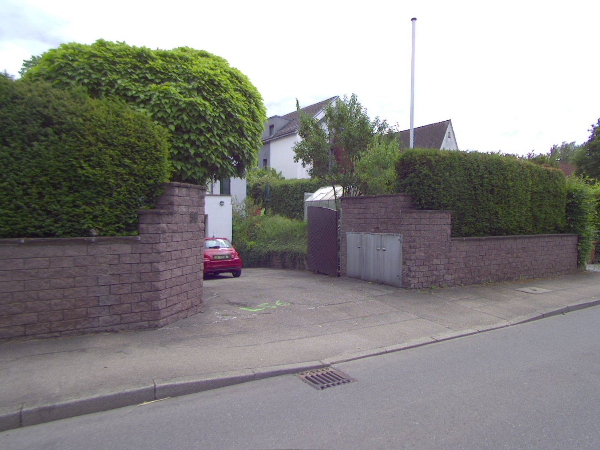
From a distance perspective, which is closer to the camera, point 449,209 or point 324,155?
point 449,209

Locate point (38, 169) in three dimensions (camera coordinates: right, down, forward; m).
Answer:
(-3.24, -0.66, 4.53)

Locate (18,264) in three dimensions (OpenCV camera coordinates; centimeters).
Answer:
(-334, 45, 433)

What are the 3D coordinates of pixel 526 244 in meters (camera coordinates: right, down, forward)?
(6.51, 0.54, 10.68)

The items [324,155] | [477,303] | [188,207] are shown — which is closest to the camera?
[188,207]

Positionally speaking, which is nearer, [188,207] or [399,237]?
[188,207]

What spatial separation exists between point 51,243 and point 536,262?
1194 cm

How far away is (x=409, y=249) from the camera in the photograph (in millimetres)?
8395

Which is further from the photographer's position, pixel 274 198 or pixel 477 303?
pixel 274 198

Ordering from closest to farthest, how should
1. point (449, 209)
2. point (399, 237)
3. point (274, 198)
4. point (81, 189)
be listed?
1. point (81, 189)
2. point (399, 237)
3. point (449, 209)
4. point (274, 198)

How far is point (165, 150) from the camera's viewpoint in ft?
18.4

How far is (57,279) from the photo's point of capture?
449 centimetres

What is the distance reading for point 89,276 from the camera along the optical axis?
15.3ft

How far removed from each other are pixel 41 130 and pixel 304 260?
1038cm

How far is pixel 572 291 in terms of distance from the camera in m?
8.03

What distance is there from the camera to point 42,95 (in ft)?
15.0

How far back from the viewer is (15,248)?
433 centimetres

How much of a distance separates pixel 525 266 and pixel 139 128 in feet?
34.9

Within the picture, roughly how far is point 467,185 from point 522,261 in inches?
123

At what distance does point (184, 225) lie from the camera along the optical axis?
568 cm

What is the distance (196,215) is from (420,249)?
5158mm

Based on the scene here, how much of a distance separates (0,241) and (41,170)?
3.10 feet

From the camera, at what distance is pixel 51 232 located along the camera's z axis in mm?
4490
